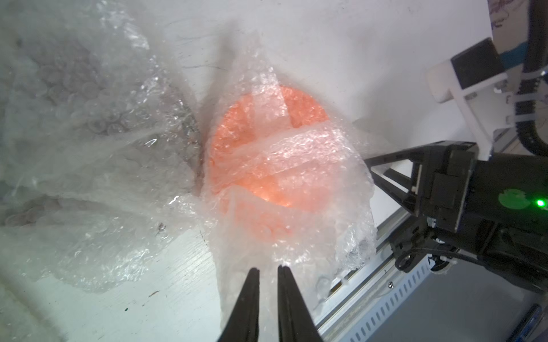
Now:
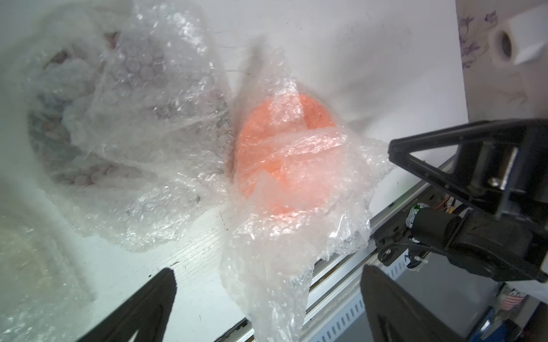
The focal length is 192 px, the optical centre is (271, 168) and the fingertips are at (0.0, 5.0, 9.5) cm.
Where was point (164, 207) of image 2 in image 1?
[114, 243]
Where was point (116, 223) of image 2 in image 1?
[62, 265]
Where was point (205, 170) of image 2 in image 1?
[166, 191]
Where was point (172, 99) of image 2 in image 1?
[109, 111]
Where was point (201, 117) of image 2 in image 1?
[155, 128]
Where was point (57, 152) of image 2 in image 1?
out of view
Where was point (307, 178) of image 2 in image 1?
[293, 185]
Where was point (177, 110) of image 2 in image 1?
[118, 123]
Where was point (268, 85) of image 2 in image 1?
[242, 83]
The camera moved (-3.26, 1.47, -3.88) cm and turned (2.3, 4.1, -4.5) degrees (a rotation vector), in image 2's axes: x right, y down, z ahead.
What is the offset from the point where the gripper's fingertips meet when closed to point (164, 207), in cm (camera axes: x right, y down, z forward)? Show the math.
Same point in image 1: (114, 243)
Lens distortion: small
Corrected for the turn = (114, 243) rotated by (-2.3, -4.1, 4.5) degrees = (80, 243)
Disparity in x = 80 - 164 = -84 px
Pixels from centre = 80 - 271 = -191 px
Depth = (focal length * move right - pixels from centre * move ahead) / disparity = (192 * (-3.26) - (-191) * (-3.88)) / (-84) = (-625.92 - 741.08) / (-84) = -1367 / (-84) = 16.3 cm
Right of the camera ≈ -9.1 cm
Down from the camera ≈ 3.1 cm
Offset = (right, down, depth) - fingertips = (-9.1, 3.1, 16.3) - (0.0, 5.0, 9.5) = (-9.1, -1.9, 6.8) cm
Between the fingers? no
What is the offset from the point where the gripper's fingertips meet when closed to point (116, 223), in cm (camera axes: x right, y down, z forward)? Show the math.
Same point in image 1: (62, 265)
Lens distortion: small
Corrected for the turn = (62, 265) rotated by (-2.3, -4.1, 4.5) degrees = (16, 265)
Disparity in x = 16 - 116 = -100 px
Pixels from centre = 16 - 271 = -255 px
Depth = (focal length * move right - pixels from centre * move ahead) / disparity = (192 * (-3.26) - (-255) * (-3.88)) / (-100) = (-625.92 - 989.4) / (-100) = -1615.32 / (-100) = 16.2 cm
Right of the camera ≈ -13.1 cm
Down from the camera ≈ 4.3 cm
Offset = (right, down, depth) - fingertips = (-13.1, 4.3, 16.2) - (0.0, 5.0, 9.5) = (-13.1, -0.7, 6.7) cm
Between the fingers? no
